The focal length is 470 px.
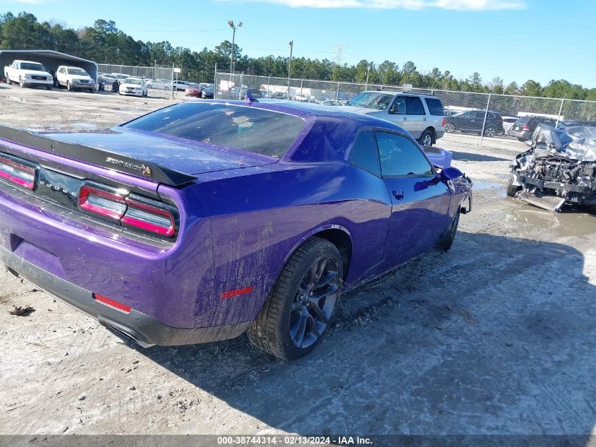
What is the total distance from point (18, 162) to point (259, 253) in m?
1.57

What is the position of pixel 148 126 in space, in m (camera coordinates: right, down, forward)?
(-1.18, -0.77, 3.67)

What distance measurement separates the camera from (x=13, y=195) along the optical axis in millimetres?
2682

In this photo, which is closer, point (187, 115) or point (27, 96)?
point (187, 115)

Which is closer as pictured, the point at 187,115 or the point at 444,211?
the point at 187,115

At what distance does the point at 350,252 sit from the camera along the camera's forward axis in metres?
3.38

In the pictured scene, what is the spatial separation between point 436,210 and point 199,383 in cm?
283

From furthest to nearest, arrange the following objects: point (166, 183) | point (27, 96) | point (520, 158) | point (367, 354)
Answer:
1. point (27, 96)
2. point (520, 158)
3. point (367, 354)
4. point (166, 183)

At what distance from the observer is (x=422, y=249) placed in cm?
457

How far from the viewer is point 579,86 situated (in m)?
69.8

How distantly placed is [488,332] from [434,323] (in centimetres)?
43

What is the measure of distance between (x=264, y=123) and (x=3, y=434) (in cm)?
242

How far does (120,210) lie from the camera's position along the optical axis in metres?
2.29

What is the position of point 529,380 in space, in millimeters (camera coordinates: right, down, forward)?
(1548, 1052, 3123)

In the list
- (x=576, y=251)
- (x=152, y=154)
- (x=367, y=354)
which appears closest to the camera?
(x=152, y=154)

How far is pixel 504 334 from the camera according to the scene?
3740 millimetres

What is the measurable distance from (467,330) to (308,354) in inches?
56.4

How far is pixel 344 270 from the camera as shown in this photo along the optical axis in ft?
11.2

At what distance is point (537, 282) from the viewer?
4957 millimetres

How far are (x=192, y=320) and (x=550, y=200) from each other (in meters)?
8.57

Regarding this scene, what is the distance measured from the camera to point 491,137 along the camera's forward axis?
25.4m

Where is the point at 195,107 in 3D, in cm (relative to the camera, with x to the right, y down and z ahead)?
(-86, -97, 391)

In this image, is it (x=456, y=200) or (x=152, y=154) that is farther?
(x=456, y=200)
